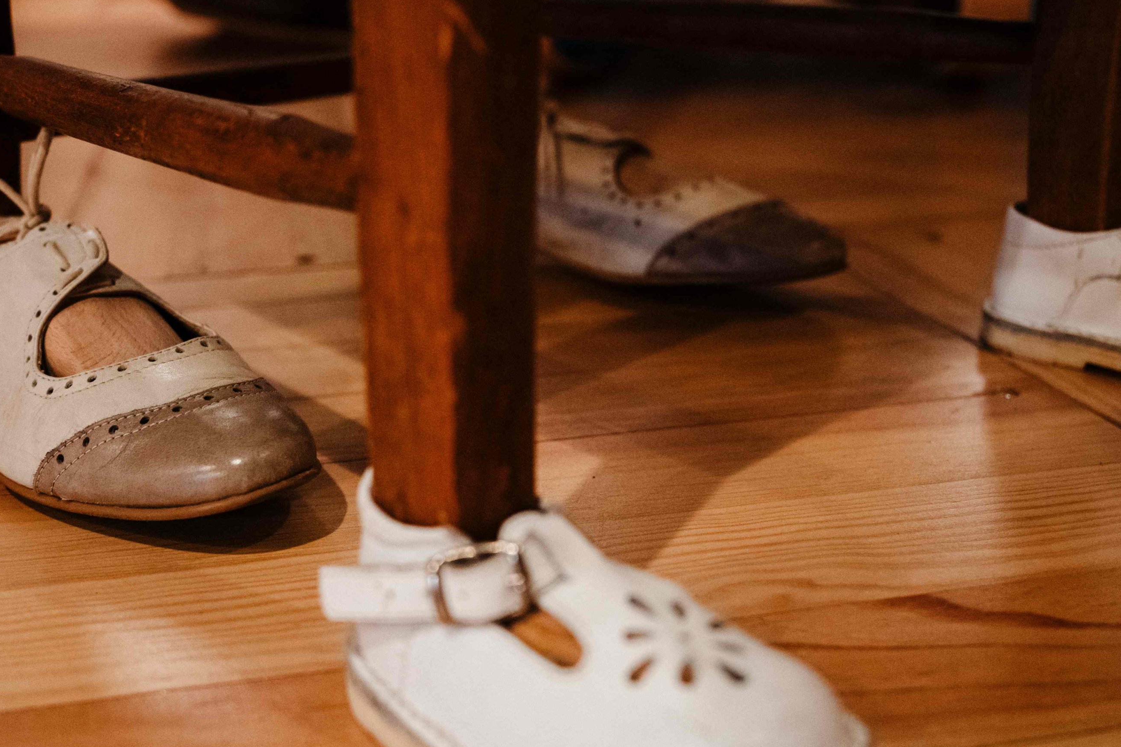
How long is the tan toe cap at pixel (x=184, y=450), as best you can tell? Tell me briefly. Around 8.7 cm long.
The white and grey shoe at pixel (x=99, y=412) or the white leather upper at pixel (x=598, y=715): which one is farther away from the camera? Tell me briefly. Probably the white and grey shoe.
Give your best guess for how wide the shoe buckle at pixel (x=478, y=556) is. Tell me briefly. About 2.5 cm, judging by the image.
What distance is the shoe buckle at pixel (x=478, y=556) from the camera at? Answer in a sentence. It's 40.4 cm away.
